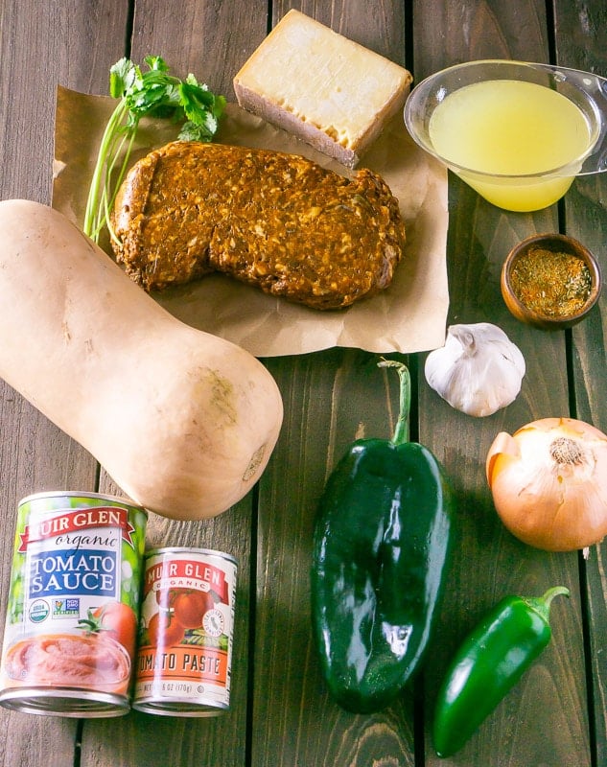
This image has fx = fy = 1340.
Before I do anything, I need to know how wide the tomato paste can seen at (186, 632) is.
Answer: 0.047 m
would the cilantro sprig seen at (127, 123) be more than 0.04 m across
(Y/N)
Answer: Y
What's the cheese block seen at (322, 87)'s width?
Answer: 0.063 m
Tell me the distance between the camera and the tomato paste can seen at (186, 632).
Answer: 0.674 m
How long is the brown parchment paper seen at (254, 308) physically?
Answer: 0.237 m
How long is the tomato paste can seen at (186, 632) in actual size?
Answer: 0.083 m
What's your best estimate of how long the poblano pepper seen at (380, 562) is?
Answer: 0.182 m
What is the longest dimension of the cilantro sprig seen at (127, 123)?
Answer: 0.108 m
